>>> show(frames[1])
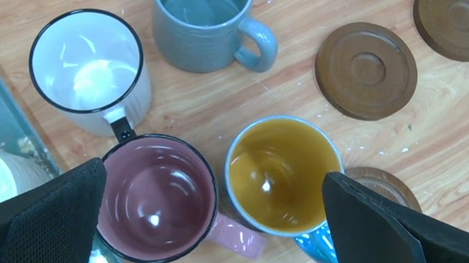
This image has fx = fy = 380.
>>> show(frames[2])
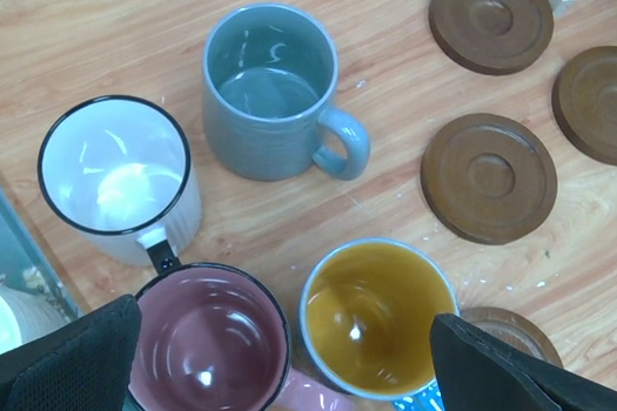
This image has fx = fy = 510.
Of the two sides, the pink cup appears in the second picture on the left.
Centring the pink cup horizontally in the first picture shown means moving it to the right.
